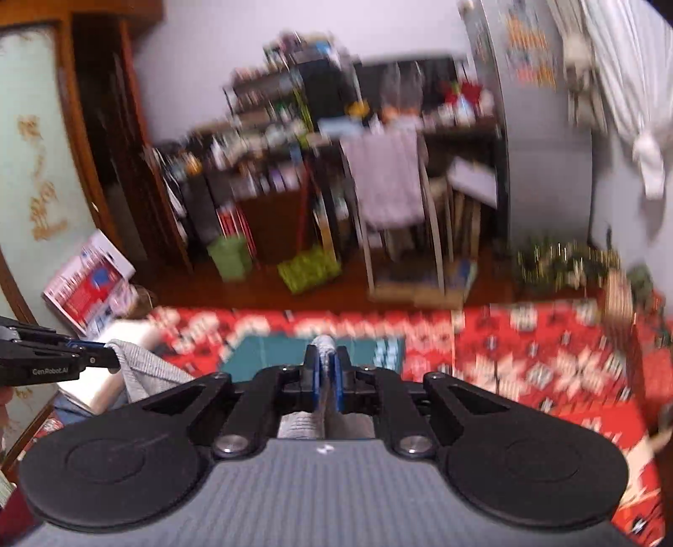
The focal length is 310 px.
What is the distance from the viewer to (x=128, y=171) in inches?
95.89

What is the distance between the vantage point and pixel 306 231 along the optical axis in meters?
1.951

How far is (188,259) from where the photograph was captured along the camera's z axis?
7.521 ft

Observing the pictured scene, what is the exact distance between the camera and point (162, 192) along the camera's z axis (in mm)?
2017

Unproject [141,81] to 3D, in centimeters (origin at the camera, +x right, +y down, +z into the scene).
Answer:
(-170.2, -181.9, 212.6)

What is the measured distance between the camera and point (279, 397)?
0.279 feet

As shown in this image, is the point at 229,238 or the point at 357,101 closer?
the point at 357,101

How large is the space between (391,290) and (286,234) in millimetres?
826

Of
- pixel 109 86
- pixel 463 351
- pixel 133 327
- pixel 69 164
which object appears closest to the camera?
pixel 463 351

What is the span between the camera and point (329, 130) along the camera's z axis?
5.057ft

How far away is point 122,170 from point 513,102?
3.177 meters

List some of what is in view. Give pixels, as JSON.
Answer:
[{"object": "garment", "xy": [324, 343]}]

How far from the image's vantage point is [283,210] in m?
1.951

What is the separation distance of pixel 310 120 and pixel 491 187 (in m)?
1.145

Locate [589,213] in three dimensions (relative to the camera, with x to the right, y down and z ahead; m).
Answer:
(1.468, -0.355, 1.259)

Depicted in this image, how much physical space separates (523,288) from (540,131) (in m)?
0.786

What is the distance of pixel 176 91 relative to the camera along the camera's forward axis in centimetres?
211.0

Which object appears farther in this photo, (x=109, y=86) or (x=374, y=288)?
(x=109, y=86)
